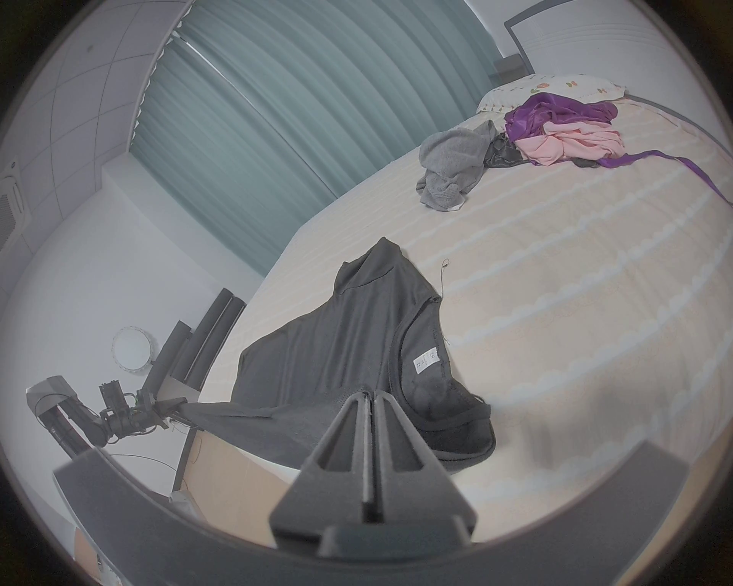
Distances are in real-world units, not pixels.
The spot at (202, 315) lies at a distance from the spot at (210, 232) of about 1.1 m.
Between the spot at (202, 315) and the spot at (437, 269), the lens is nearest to the spot at (437, 269).
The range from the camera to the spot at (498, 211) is 0.3 m.
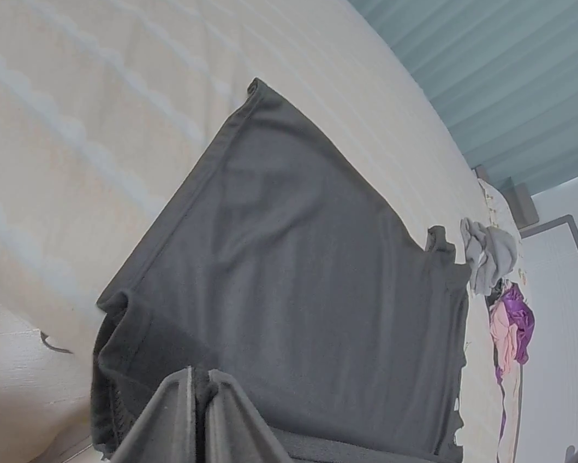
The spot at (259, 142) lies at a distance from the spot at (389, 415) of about 0.3 m.
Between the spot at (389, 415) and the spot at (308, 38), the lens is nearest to the spot at (389, 415).
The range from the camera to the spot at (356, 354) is 0.3 m.
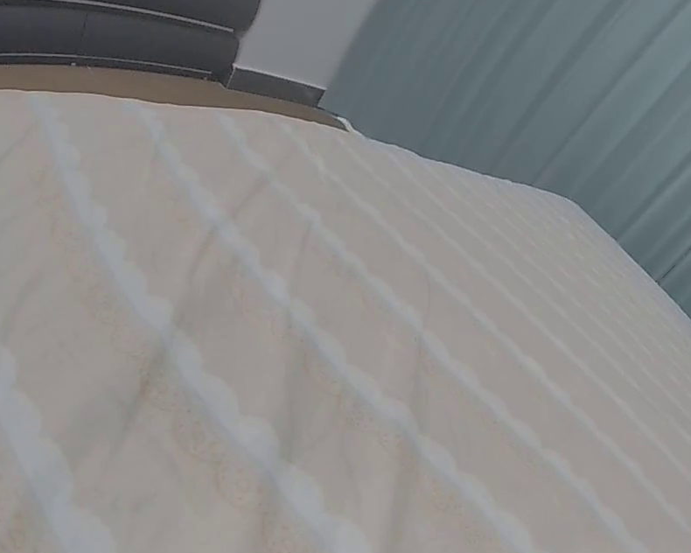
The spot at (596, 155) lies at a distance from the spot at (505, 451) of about 1.4 m.
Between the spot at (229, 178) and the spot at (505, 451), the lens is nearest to the spot at (505, 451).
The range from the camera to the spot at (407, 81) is 1.9 m.
